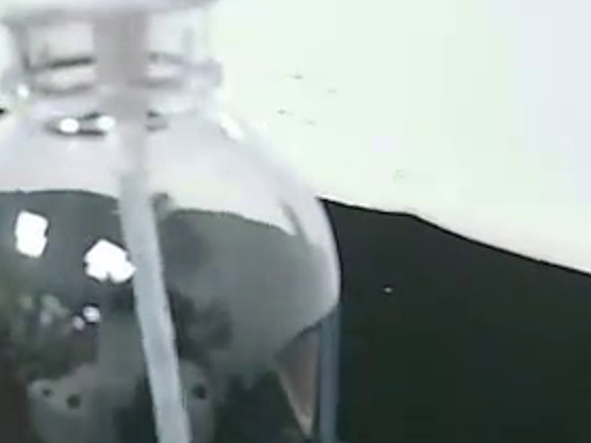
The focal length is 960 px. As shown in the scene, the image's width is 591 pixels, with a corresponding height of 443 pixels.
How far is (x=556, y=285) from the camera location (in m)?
0.290

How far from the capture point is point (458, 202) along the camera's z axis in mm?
333

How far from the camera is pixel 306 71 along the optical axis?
0.347 meters

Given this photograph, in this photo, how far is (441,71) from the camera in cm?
32.4

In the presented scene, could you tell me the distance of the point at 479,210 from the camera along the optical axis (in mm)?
330

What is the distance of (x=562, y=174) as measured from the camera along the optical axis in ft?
1.034

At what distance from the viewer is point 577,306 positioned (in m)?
0.281
